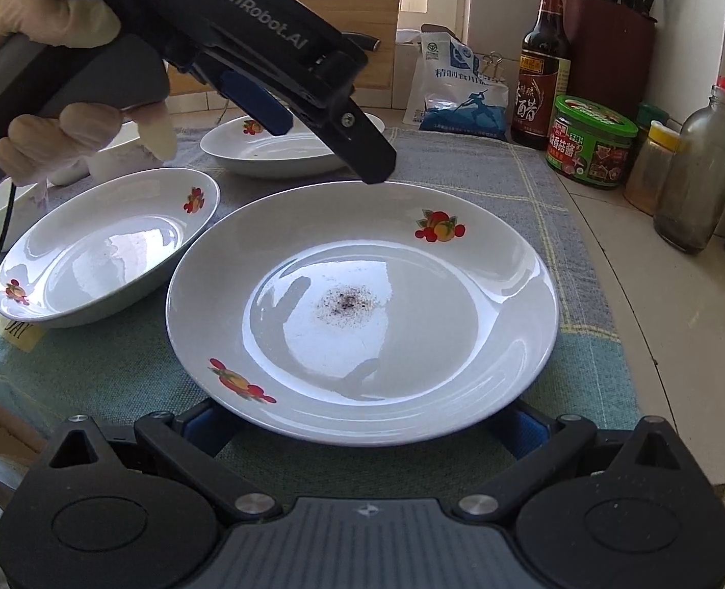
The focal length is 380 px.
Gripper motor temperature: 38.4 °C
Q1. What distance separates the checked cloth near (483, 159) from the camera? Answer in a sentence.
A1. Its depth is about 15 inches.

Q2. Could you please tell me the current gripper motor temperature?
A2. The gripper motor temperature is 38.4 °C.

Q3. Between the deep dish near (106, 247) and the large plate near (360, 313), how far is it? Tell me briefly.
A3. About 8 inches.

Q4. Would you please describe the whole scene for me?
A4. Several white plates with red and yellow fruit designs sit on a grey and teal cloth on a kitchen counter, and the nearest one has a small patch of dark specks in its middle. A gloved hand holds a black device over the plates from the upper left, while a dark gripper is visible along the bottom. Bottles, a can with a green lid and a blue and white bag stand towards the back and right.

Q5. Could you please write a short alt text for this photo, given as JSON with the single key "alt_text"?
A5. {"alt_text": "A robot gripper in front of white plates with fruit decorations on a cloth-covered kitchen counter"}

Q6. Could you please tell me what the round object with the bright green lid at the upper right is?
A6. It is a food can with a colourful label and a green plastic lid.

